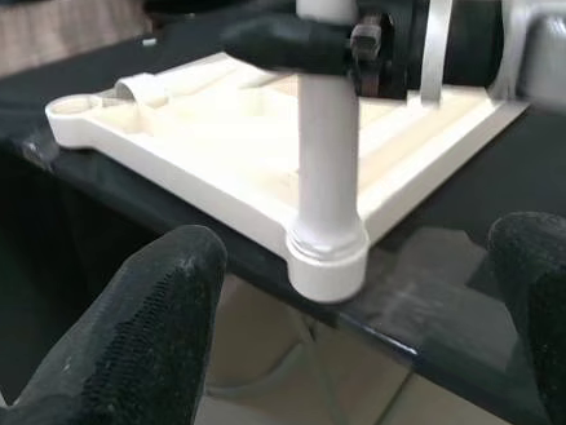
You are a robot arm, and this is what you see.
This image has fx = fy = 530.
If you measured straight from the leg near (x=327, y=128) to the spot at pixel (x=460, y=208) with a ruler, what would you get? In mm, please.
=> 191 millimeters
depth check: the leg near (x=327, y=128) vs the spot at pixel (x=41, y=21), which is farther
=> the spot at pixel (x=41, y=21)
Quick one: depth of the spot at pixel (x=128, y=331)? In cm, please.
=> 6.9 centimeters
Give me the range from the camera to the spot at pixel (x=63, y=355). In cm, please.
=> 6.7 centimeters
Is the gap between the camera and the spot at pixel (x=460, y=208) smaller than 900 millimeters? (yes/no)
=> yes
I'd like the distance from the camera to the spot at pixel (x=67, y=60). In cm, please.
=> 75.6 centimeters
